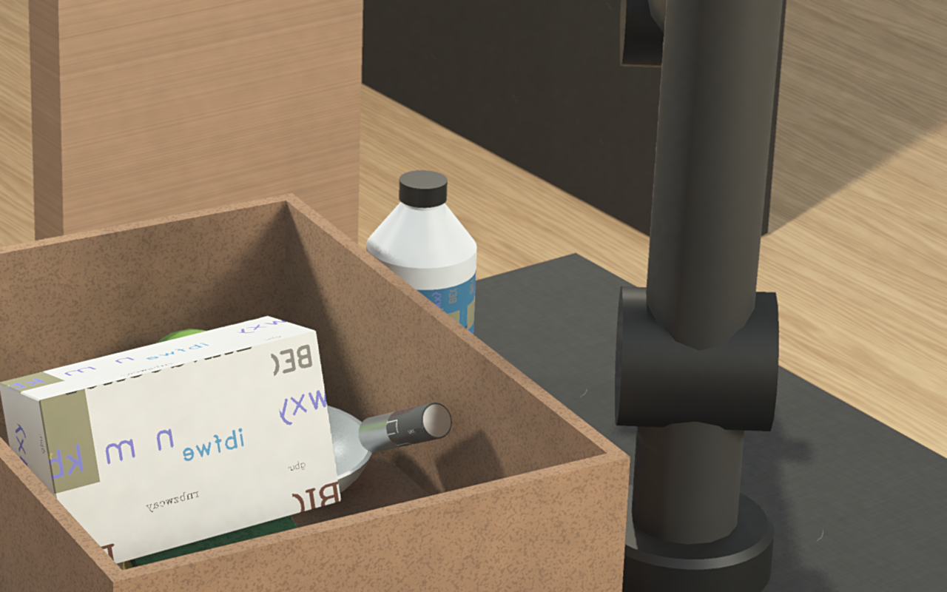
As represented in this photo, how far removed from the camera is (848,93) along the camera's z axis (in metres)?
4.35

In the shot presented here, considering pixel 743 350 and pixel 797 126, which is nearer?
pixel 743 350

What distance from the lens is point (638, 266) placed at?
12.429ft

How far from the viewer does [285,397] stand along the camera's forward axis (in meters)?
1.73

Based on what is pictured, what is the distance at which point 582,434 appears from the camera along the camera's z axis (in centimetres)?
169.0

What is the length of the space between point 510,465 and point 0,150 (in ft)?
7.84

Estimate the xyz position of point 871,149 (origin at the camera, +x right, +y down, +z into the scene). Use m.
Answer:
(0.531, -0.196, 4.164)

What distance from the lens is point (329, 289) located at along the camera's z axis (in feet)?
6.35

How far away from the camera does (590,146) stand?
154.49 inches

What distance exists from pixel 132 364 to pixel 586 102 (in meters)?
2.24

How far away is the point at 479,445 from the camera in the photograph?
5.900ft

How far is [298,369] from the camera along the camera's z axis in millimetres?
1731

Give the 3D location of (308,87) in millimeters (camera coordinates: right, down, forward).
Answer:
(-177, -224, 3349)

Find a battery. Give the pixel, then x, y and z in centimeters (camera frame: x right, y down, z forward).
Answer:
[405, 427], at (-3.9, 7.6, 180.1)

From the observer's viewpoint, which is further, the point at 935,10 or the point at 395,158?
the point at 935,10

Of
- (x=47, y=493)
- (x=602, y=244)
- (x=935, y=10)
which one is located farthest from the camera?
(x=935, y=10)

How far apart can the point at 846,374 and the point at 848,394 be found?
51 millimetres

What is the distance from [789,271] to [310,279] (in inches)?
74.57
